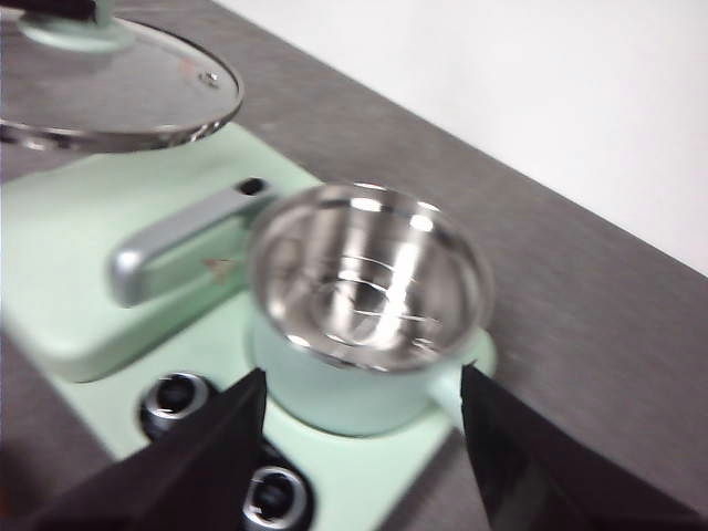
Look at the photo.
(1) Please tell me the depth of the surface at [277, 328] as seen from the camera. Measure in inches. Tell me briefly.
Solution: From the viewpoint of this photo, the surface at [277, 328] is 10.9 inches away.
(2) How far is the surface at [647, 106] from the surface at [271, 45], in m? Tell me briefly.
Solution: The straight-line distance between the surface at [647, 106] and the surface at [271, 45] is 0.567 metres.
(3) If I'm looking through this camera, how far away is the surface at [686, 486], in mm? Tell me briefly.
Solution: The distance between the lens and the surface at [686, 486] is 407 millimetres.
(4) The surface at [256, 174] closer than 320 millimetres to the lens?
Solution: nope
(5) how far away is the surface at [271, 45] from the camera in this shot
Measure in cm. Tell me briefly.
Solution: Along the camera's viewing axis, the surface at [271, 45] is 82.3 centimetres out.
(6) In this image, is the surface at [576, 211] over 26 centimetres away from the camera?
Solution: yep
